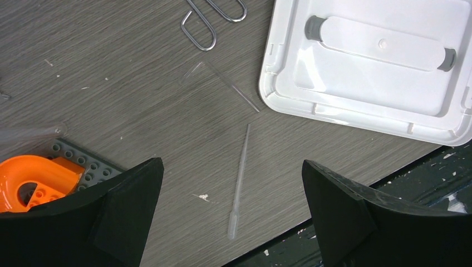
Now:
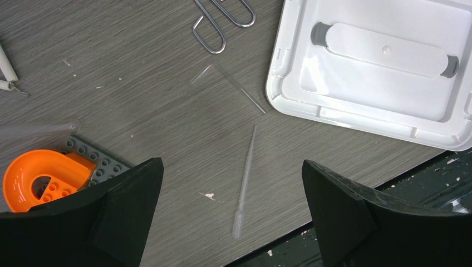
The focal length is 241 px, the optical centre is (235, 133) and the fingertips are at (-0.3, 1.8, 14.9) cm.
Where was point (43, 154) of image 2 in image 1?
[28, 159]
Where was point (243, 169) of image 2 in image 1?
[237, 169]
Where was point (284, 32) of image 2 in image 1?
[277, 26]
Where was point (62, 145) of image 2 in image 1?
[47, 149]
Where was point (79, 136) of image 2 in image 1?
[66, 139]
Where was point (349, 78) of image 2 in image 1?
[345, 73]
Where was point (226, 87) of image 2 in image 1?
[217, 85]
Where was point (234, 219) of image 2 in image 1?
[229, 220]
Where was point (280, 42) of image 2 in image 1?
[273, 37]
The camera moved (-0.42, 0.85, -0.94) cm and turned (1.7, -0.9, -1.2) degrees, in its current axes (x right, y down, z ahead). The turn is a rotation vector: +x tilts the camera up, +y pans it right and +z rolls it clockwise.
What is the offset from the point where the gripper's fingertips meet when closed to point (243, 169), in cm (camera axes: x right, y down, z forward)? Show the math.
In image 1: (237, 169)
Lens distortion: small
Without the rotation = (237, 169) rotated by (-1.7, 0.9, 1.2) degrees = (240, 176)
Parallax in y = 176 - 169 = 7 px, too small to triangulate
Depth by eye ≈ 32.1 cm
Right of the camera = (x - centre x) * depth / focal length = (243 - 235) * 32.1 / 241 = 1.1 cm
Down from the camera = (y - centre y) * depth / focal length = (169 - 133) * 32.1 / 241 = 4.8 cm
Offset = (right, down, depth) - fingertips = (1.1, 4.8, 32.1) - (-0.3, 1.8, 14.9) = (1.4, 3.0, 17.2) cm
If I closed now, would that point be between the fingertips? no
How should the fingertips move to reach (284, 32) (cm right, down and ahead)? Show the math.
In image 1: (277, 26)
Lens distortion: small
Without the rotation = (277, 26) rotated by (-1.7, 0.9, 1.2) degrees = (282, 35)
Parallax in y = 35 - 32 = 3 px, too small to triangulate
Depth by eye ≈ 29.8 cm
Right of the camera = (x - centre x) * depth / focal length = (284 - 235) * 29.8 / 241 = 6.1 cm
Down from the camera = (y - centre y) * depth / focal length = (32 - 133) * 29.8 / 241 = -12.5 cm
Offset = (right, down, depth) - fingertips = (6.1, -12.5, 29.8) - (-0.3, 1.8, 14.9) = (6.4, -14.3, 14.9) cm
If I closed now, would that point be between the fingertips? no
